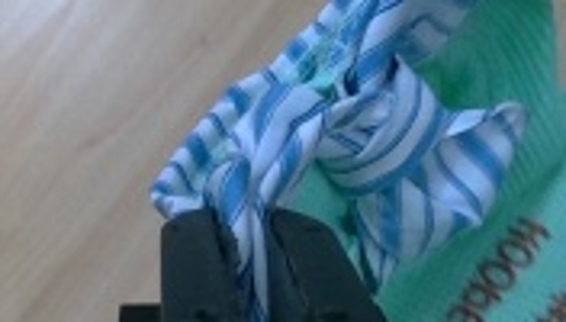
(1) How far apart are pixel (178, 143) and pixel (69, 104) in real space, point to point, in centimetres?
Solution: 4.7 cm
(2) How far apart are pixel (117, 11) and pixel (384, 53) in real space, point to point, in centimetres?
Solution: 18.1 cm
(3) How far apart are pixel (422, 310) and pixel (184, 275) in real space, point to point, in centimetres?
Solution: 12.3 cm
